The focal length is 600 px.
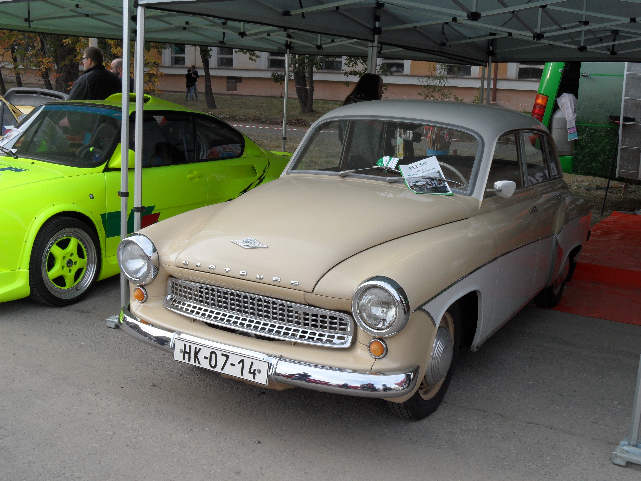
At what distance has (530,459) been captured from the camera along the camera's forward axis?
3021mm

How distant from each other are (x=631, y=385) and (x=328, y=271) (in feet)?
7.90

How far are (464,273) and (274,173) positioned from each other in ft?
12.7

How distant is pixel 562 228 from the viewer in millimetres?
4777

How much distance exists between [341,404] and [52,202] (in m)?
2.75

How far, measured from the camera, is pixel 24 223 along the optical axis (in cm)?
445

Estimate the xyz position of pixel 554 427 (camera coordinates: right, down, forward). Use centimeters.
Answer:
(130, 104, 335)

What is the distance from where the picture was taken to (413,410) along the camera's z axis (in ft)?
10.6

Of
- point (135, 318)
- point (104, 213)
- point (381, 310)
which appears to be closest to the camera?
point (381, 310)

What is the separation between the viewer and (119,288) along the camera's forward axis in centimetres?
548

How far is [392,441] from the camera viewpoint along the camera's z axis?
10.3 feet

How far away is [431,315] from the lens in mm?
2877

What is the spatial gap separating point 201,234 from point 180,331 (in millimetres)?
558

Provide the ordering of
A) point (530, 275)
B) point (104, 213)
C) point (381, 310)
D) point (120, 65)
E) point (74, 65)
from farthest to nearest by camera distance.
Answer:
point (74, 65) > point (120, 65) > point (104, 213) > point (530, 275) > point (381, 310)

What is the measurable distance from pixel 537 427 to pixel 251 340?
1.68 m

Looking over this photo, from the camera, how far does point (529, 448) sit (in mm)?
3125

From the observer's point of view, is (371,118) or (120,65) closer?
(371,118)

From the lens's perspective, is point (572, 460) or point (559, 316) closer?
point (572, 460)

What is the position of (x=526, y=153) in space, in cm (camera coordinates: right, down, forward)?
(153, -65, 449)

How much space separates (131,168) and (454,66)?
22900mm

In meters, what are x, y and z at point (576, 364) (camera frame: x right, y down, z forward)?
(1.79, 0.87, 4.23)

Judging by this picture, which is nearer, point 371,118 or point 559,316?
point 371,118

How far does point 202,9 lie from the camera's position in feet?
16.1
